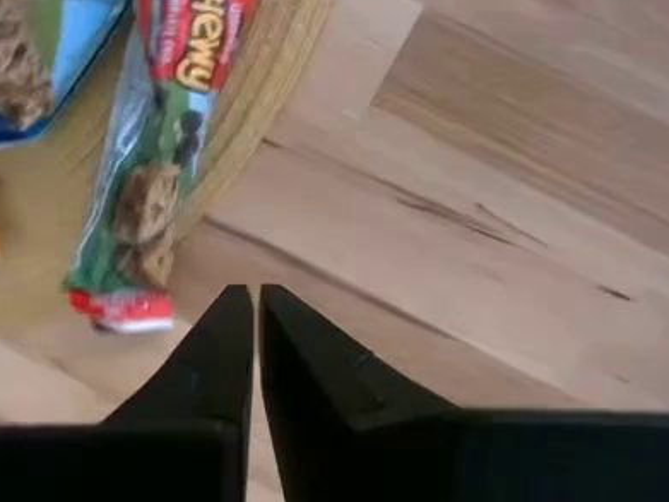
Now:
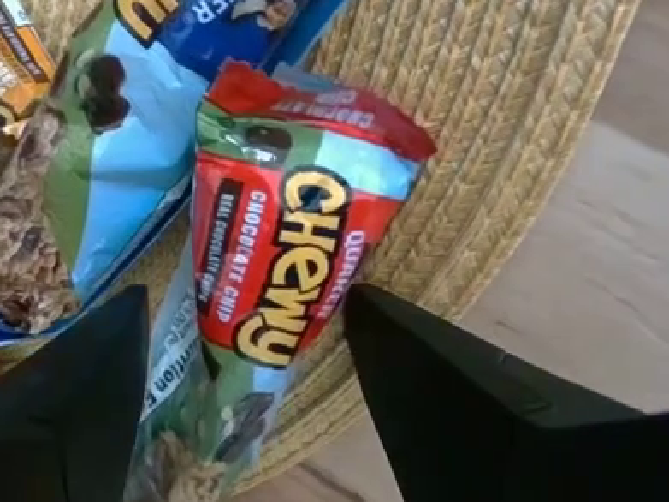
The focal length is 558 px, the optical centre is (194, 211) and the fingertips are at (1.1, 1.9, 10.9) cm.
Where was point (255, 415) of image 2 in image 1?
[193, 130]
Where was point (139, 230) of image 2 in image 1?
[96, 37]
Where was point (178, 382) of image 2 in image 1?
[137, 137]
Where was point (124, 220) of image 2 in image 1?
[86, 29]
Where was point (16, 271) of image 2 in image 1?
[10, 78]
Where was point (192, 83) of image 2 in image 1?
out of view
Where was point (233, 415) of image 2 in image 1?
[180, 127]
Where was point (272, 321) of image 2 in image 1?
[196, 60]
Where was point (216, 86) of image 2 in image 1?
out of view
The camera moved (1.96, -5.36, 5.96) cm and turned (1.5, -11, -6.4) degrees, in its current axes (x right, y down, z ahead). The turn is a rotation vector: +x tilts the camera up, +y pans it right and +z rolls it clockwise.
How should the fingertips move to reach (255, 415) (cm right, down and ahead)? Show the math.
Same point in image 1: (193, 130)
Lens distortion: small
Without the rotation = (193, 130) rotated by (-1.5, 11, 6.4) degrees = (309, 150)
Shift in y = 150 - 415 = -265 px
Pixels from centre = 150 - 211 = -61 px
Depth = (focal length × move down - pixels from centre × move ahead) / shift = (558 × (-5.36) - (-61) × 5.96) / (-265) = (-2990.88 - (-363.56)) / (-265) = -2627.32 / (-265) = 9.9 cm
Right of the camera = (x - centre x) × depth / focal length = (255 - 194) × 9.9 / 558 = 1.1 cm
Down from the camera = (y - centre y) × depth / focal length = (415 - 211) × 9.9 / 558 = 3.6 cm
From the fingertips = (right, down, depth) - fingertips = (1.1, 3.6, 9.9) - (1.1, 1.9, 10.9) = (0.0, 1.7, -1.0) cm
Between the fingers? maybe
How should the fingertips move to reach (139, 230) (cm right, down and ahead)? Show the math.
Same point in image 1: (96, 37)
Lens distortion: small
Without the rotation = (96, 37) rotated by (-1.5, 11, 6.4) degrees = (223, 51)
Shift in y = 51 - 230 = -179 px
Pixels from centre = 51 - 211 = -160 px
Depth = (focal length × move down - pixels from centre × move ahead) / shift = (558 × (-5.36) - (-160) × 5.96) / (-179) = (-2990.88 - (-953.6)) / (-179) = -2037.28 / (-179) = 11.4 cm
Right of the camera = (x - centre x) × depth / focal length = (139 - 194) × 11.4 / 558 = -1.1 cm
Down from the camera = (y - centre y) × depth / focal length = (230 - 211) × 11.4 / 558 = 0.4 cm
From the fingertips = (right, down, depth) - fingertips = (-1.1, 0.4, 11.4) - (1.1, 1.9, 10.9) = (-2.2, -1.5, 0.5) cm
Between the fingers? maybe
